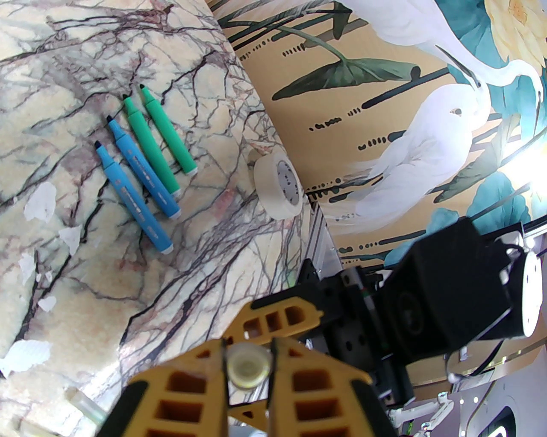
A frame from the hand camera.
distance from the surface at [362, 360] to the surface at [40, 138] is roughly 273 mm
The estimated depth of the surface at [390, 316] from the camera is 108 mm.
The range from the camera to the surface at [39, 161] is 173 mm.
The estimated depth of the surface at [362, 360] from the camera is 131 mm.
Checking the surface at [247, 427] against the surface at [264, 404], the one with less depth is the surface at [264, 404].
